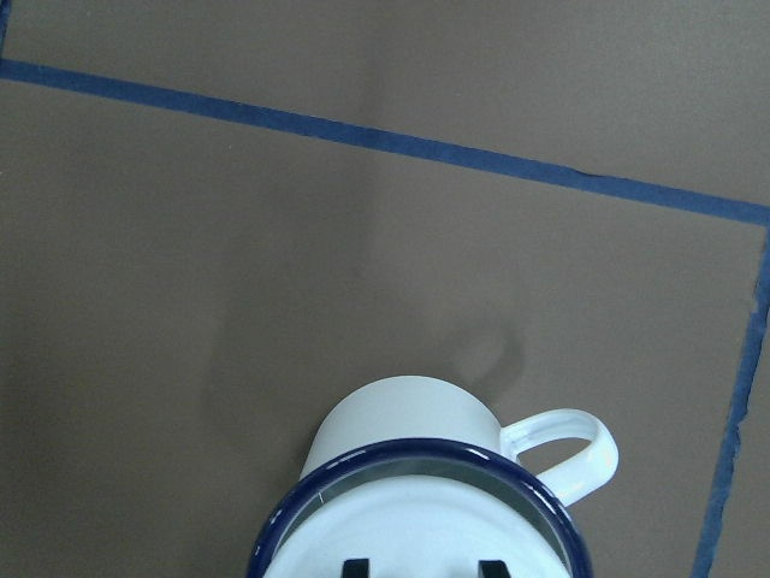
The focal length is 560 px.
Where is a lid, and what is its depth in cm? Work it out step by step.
Location: (428, 508)
Opposite edges: (276, 508), (563, 508)
Span in pixels = 563 - 276 = 287 px
True span ~ 9.3 cm
Depth = focal length * true span / span in pixels = 560 * 9.3 / 287 = 18.1 cm
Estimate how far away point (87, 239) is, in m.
0.28
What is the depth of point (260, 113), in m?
0.27
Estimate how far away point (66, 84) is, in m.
0.27
